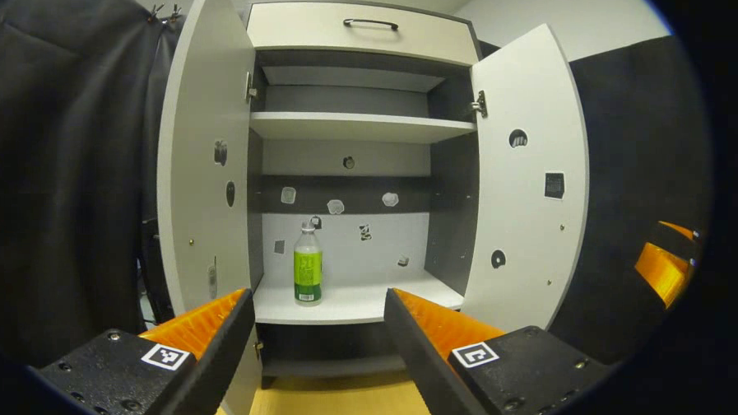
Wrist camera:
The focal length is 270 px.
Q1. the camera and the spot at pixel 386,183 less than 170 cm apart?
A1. yes

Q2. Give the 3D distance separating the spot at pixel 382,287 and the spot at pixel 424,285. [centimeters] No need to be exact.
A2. Roughly 11 cm.

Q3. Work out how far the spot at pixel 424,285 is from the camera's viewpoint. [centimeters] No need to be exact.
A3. Roughly 67 cm from the viewpoint.

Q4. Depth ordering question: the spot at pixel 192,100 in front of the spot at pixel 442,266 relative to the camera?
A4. yes

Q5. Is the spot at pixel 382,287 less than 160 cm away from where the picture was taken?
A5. yes

